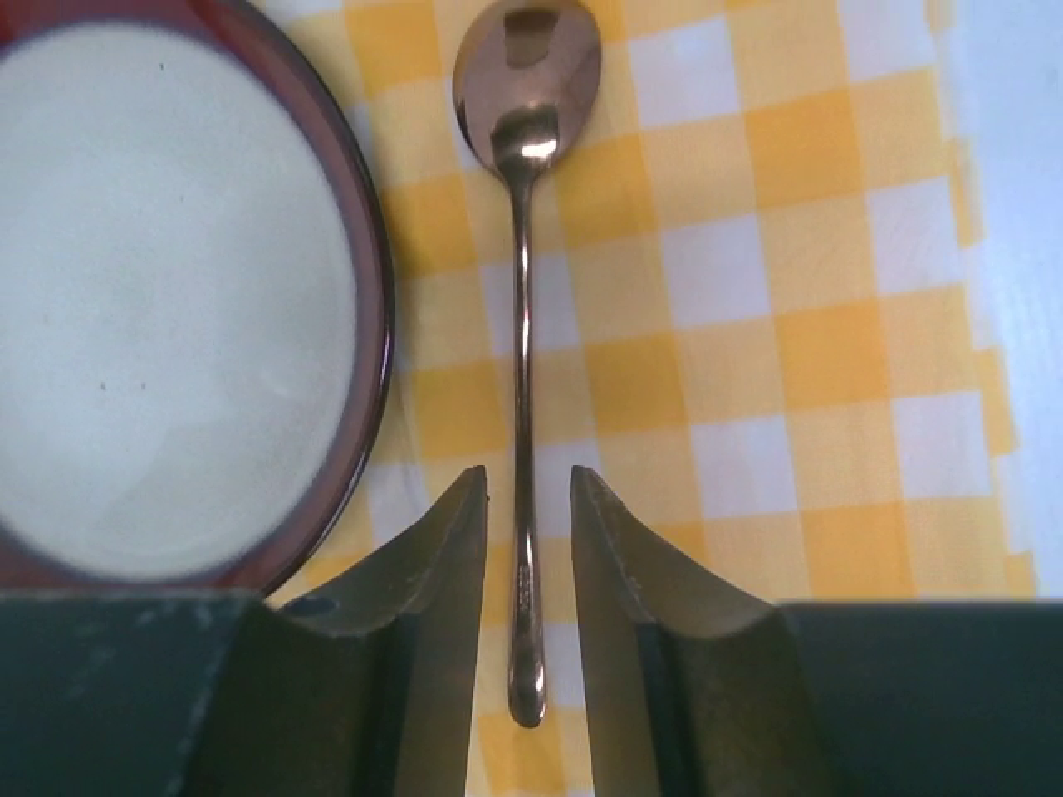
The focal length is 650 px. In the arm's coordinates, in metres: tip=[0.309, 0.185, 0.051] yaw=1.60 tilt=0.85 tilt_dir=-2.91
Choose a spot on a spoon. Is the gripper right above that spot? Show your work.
Spoon: at (529, 57)
Where the gripper would land: (555, 463)
Gap right in the image ≈ -0.005 m
Gap up in the image ≈ 0.107 m
Image right, in the arm's axes = (cos(yaw), sin(yaw)) = (cos(1.60), sin(1.60)) = (-0.029, 1.000)
Image up, in the arm's axes = (-sin(yaw), cos(yaw)) = (-1.000, -0.029)
Move = gap right · image right + gap up · image up = -0.005 · (-0.029, 1.000) + 0.107 · (-1.000, -0.029) = (-0.107, -0.008) m
Target = tip + move = (0.309, 0.185) + (-0.107, -0.008) = (0.202, 0.177) m
Length of the move = √((-0.107)² + (-0.008)²) = 0.107 m
Lined up (within 0.02 m)? 0.107 ≥ 0.02, so no
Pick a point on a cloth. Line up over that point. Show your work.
Cloth: at (769, 357)
Where the gripper would land: (555, 463)
Gap right in the image ≈ 0.056 m
Gap up in the image ≈ 0.029 m
Image right, in the arm's axes = (cos(yaw), sin(yaw)) = (cos(1.60), sin(1.60)) = (-0.029, 1.000)
Image up, in the arm's axes = (-sin(yaw), cos(yaw)) = (-1.000, -0.029)
Move = gap right · image right + gap up · image up = 0.056 · (-0.029, 1.000) + 0.029 · (-1.000, -0.029) = (-0.031, 0.055) m
Target = tip + move = (0.309, 0.185) + (-0.031, 0.055) = (0.278, 0.240) m
Length of the move = √((-0.031)² + 0.055²) = 0.063 m
Lined up before the move (within 0.02 m)? 0.063 ≥ 0.02, so no
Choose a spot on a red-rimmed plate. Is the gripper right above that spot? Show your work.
Red-rimmed plate: at (196, 299)
Where the gripper would land: (555, 463)
Gap right in the image ≈ -0.108 m
Gap up in the image ≈ 0.048 m
Image right, in the arm's axes = (cos(yaw), sin(yaw)) = (cos(1.60), sin(1.60)) = (-0.029, 1.000)
Image up, in the arm's axes = (-sin(yaw), cos(yaw)) = (-1.000, -0.029)
Move = gap right · image right + gap up · image up = -0.108 · (-0.029, 1.000) + 0.048 · (-1.000, -0.029) = (-0.045, -0.109) m
Target = tip + move = (0.309, 0.185) + (-0.045, -0.109) = (0.264, 0.076) m
Length of the move = √((-0.045)² + (-0.109)²) = 0.118 m
Lined up (within 0.02 m)? 0.118 ≥ 0.02, so no
